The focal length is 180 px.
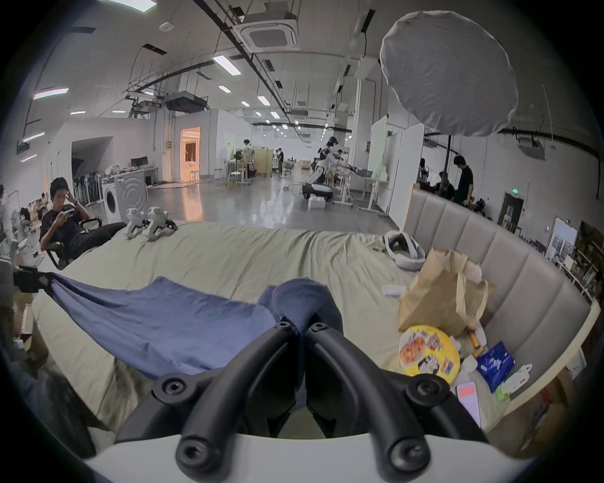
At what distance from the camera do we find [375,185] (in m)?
3.715

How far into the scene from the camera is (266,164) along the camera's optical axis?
6288 millimetres

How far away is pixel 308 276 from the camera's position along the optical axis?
2.177ft

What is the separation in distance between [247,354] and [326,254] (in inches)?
30.44

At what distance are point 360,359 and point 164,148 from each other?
8.145 metres

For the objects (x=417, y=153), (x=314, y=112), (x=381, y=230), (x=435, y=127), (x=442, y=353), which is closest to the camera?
(x=442, y=353)

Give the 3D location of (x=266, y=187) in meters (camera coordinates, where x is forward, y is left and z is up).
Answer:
(5.072, 1.054, 1.601)

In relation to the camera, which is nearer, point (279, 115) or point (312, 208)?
point (312, 208)

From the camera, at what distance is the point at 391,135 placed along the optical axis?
10.375 feet

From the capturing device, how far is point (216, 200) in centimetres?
367.8

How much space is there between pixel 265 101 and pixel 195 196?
4.821m

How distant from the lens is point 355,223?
9.287 ft

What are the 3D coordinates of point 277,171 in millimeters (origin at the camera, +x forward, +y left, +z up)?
(6484, 921, 2687)

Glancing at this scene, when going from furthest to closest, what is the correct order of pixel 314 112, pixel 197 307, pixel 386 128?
pixel 314 112
pixel 386 128
pixel 197 307

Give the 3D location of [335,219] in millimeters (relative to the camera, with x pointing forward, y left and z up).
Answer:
(2927, -551, 368)

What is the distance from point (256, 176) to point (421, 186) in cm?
567.1

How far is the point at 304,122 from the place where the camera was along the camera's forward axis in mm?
6183

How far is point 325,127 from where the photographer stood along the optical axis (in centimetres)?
592.5

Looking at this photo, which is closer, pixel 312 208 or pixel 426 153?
pixel 312 208

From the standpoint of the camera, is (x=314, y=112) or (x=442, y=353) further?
(x=314, y=112)

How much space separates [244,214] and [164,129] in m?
6.040

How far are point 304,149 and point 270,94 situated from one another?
2.732m

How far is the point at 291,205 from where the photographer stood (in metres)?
3.559
